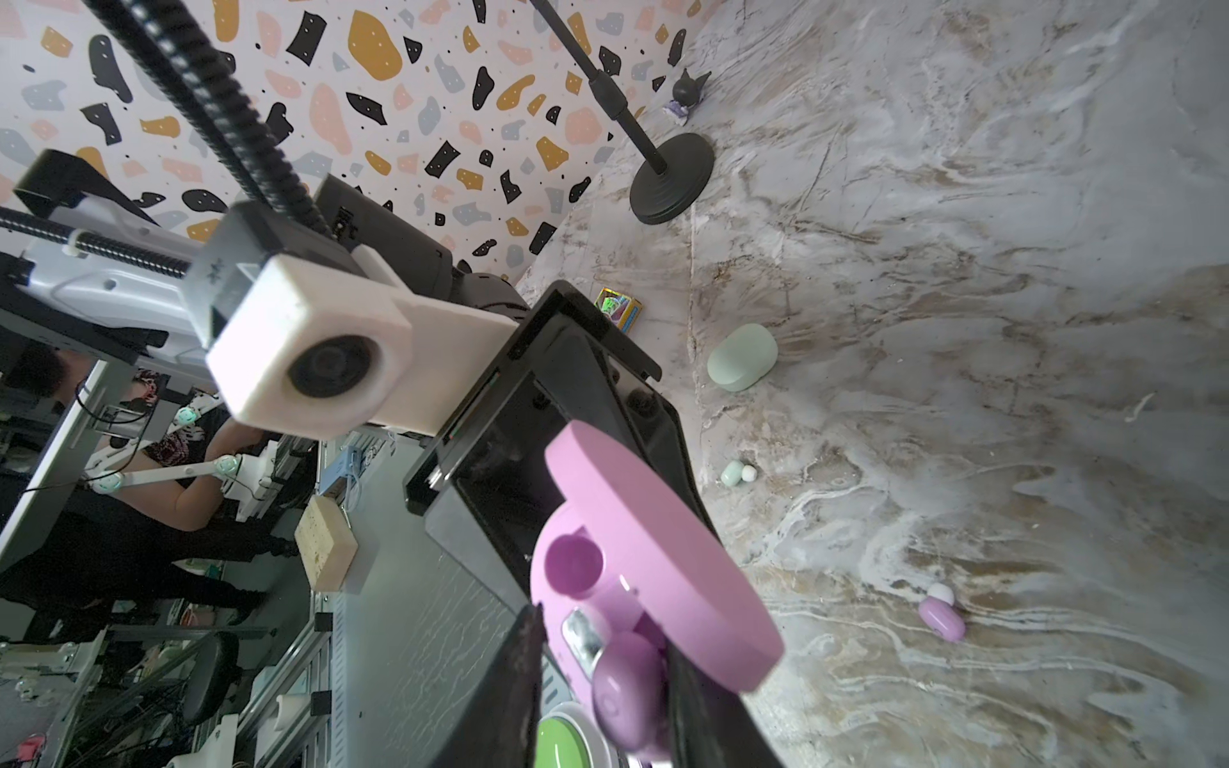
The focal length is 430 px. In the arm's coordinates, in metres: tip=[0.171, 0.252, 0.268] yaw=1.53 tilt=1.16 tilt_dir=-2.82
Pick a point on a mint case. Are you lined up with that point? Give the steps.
Mint case: at (741, 356)
Where the gripper would land, going straight down: (619, 628)
Gap right in the image ≈ -0.025 m, after correcting for the viewing angle (in raw pixels, the point is right of the landing spot)
Gap up in the image ≈ 0.201 m
Image right, in the arm's axes = (cos(yaw), sin(yaw)) = (cos(1.53), sin(1.53)) = (0.041, 0.999)
Image up, in the arm's axes = (-sin(yaw), cos(yaw)) = (-0.999, 0.041)
Move = gap right * image right + gap up * image up = -0.025 * (0.041, 0.999) + 0.201 * (-0.999, 0.041) = (-0.202, -0.017) m
New position = tip + move = (0.171, 0.252) + (-0.202, -0.017) = (-0.031, 0.235) m
Distance to move = sqrt((-0.202)^2 + (-0.017)^2) = 0.203 m
Lined up (within 0.02 m)? 0.203 >= 0.02, so no
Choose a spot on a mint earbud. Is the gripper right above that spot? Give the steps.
Mint earbud: at (731, 474)
Where the gripper would land, going straight down: (619, 628)
Gap right in the image ≈ -0.055 m, after correcting for the viewing angle (in raw pixels, the point is right of the landing spot)
Gap up in the image ≈ 0.115 m
Image right, in the arm's axes = (cos(yaw), sin(yaw)) = (cos(1.53), sin(1.53)) = (0.041, 0.999)
Image up, in the arm's axes = (-sin(yaw), cos(yaw)) = (-0.999, 0.041)
Move = gap right * image right + gap up * image up = -0.055 * (0.041, 0.999) + 0.115 * (-0.999, 0.041) = (-0.117, -0.050) m
New position = tip + move = (0.171, 0.252) + (-0.117, -0.050) = (0.054, 0.202) m
Distance to move = sqrt((-0.117)^2 + (-0.050)^2) = 0.127 m
Lined up (within 0.02 m)? 0.127 >= 0.02, so no
